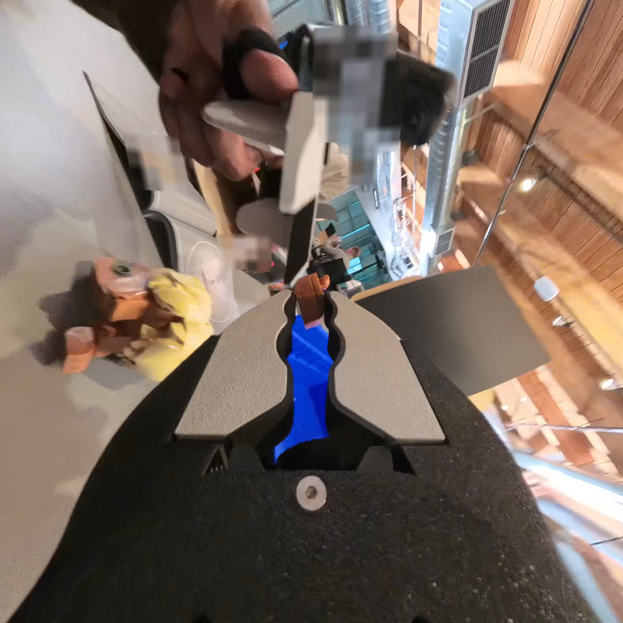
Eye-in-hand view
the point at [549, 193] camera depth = 299.2 centimetres.
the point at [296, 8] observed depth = 482.1 centimetres.
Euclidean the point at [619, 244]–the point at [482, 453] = 386.7 centimetres.
